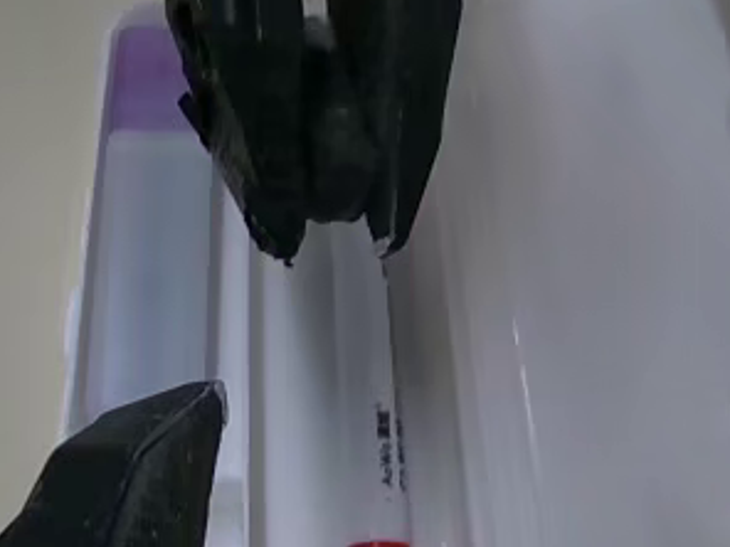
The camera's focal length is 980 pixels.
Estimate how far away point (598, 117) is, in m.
0.206
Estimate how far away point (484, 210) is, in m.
0.245
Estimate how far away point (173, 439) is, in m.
0.086
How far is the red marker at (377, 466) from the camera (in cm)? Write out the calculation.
Physical size ≈ 1.4 cm
Endpoints: (340, 468), (402, 465)
Size in pixels = sqrt((402 - 340)^2 + (468 - 465)^2) = 62 px
Depth = focal length * physical size / size in pixels = 980 * 1.4 / 62 = 22.1 cm
